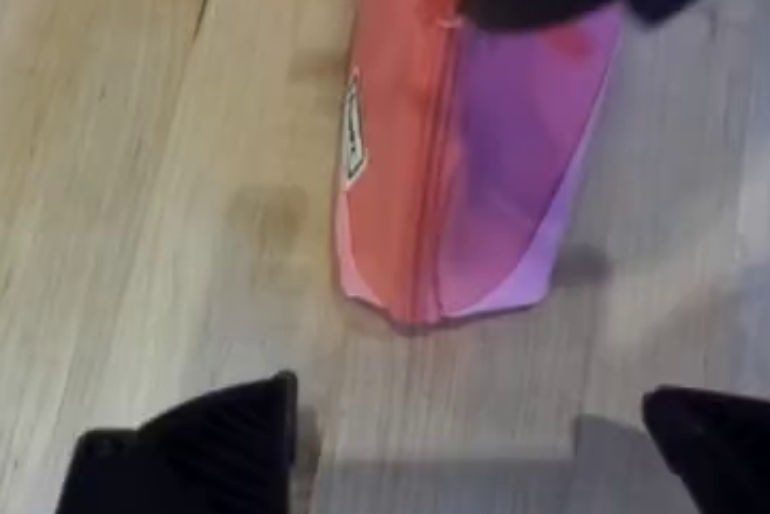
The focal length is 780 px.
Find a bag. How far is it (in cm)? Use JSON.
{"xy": [471, 101], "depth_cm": 22.7}
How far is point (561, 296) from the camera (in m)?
0.296
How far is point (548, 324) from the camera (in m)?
0.294
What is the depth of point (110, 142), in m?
0.335
